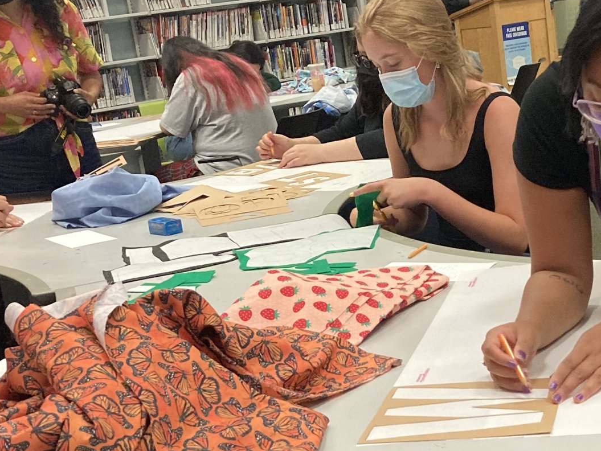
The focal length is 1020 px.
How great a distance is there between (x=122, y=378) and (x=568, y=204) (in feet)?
2.41

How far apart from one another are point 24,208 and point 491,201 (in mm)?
1635

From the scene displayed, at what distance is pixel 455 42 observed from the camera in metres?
2.54

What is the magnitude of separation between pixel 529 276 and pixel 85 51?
2.63 meters

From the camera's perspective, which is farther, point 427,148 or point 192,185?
point 192,185

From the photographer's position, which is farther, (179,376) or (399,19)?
(399,19)

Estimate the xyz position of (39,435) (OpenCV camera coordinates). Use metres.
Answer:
(-0.29, 0.24, 1.18)

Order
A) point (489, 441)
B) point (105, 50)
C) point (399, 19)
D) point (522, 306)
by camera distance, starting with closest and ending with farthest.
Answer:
point (489, 441)
point (522, 306)
point (399, 19)
point (105, 50)

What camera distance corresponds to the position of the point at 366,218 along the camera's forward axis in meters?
2.58

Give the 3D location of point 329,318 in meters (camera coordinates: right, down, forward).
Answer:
(0.05, 0.15, 1.68)

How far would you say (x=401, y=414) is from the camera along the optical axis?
1.31 metres

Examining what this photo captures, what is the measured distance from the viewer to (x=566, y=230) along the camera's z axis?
1.55 metres

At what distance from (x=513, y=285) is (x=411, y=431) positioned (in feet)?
1.84

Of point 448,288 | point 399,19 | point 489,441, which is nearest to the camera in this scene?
point 489,441

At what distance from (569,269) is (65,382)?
78 centimetres

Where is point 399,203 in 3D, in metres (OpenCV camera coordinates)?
(0.24, -0.05, 2.44)

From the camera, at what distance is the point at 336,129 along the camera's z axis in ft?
14.0

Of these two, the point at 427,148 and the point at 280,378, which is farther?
the point at 427,148

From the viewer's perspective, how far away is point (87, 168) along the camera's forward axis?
4046mm

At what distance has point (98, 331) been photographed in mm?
1338

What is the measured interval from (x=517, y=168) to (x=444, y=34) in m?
1.00

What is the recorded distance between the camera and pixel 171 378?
128cm

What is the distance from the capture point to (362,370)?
147 cm
